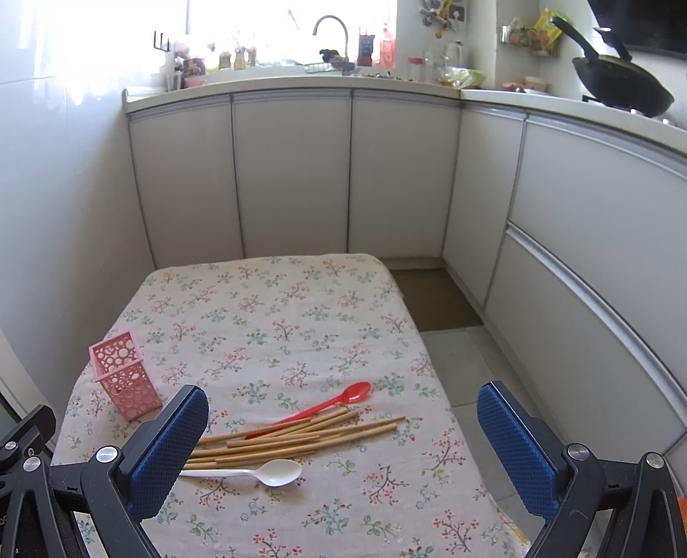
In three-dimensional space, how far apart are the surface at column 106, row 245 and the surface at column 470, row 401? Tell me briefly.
approx 115.1 cm
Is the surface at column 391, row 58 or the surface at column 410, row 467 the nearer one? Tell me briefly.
The nearer one is the surface at column 410, row 467.
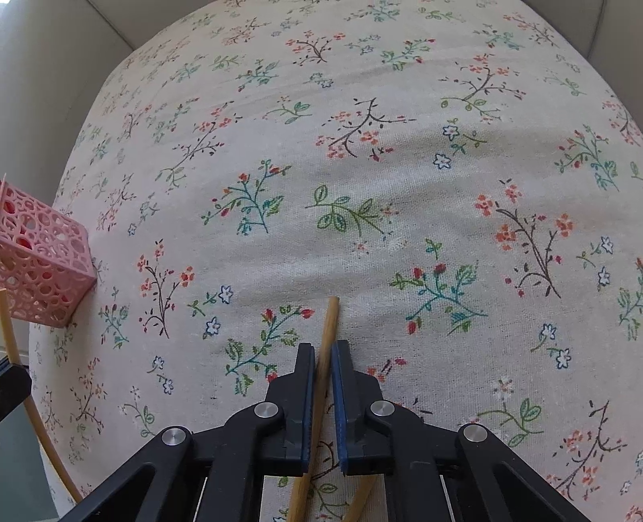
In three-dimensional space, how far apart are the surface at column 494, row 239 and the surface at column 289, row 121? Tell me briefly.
approx 13.5 cm
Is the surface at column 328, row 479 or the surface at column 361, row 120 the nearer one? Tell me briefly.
The nearer one is the surface at column 328, row 479.
